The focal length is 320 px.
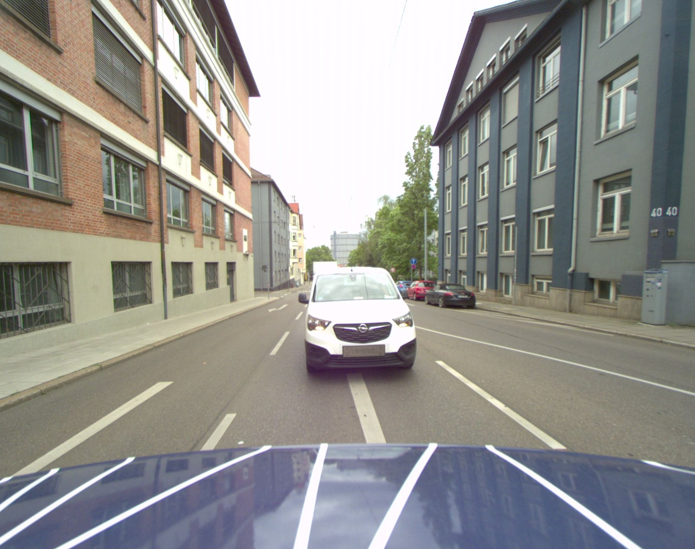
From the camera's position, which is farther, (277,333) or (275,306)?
(275,306)

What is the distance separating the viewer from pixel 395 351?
4.66 metres

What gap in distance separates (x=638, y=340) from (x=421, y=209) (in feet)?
110

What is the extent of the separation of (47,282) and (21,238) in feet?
5.07

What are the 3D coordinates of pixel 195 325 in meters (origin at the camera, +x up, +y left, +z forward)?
(-1.93, 5.86, 11.80)

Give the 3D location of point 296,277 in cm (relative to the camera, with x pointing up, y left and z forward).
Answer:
(-85, 1212, 7285)

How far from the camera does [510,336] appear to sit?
31.6 feet

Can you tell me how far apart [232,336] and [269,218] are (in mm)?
31585

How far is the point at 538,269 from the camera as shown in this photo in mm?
16677

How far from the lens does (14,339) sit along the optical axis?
635cm

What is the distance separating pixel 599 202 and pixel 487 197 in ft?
27.5

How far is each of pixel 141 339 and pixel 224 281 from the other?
11.4 metres

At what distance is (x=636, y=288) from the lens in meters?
11.5

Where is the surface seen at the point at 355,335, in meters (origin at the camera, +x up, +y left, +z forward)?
(-0.87, -0.08, 4.59)

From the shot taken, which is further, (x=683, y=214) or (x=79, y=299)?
(x=683, y=214)

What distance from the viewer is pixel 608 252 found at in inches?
503

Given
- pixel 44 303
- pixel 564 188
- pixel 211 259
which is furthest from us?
pixel 211 259

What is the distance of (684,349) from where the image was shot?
804cm

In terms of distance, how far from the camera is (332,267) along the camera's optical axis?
3396 centimetres

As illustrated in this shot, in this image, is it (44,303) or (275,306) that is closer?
(44,303)

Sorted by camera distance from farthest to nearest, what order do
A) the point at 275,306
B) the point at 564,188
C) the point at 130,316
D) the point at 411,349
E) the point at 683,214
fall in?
the point at 275,306
the point at 564,188
the point at 683,214
the point at 130,316
the point at 411,349

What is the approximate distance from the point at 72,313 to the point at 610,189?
19.5 metres

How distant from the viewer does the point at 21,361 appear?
618 cm
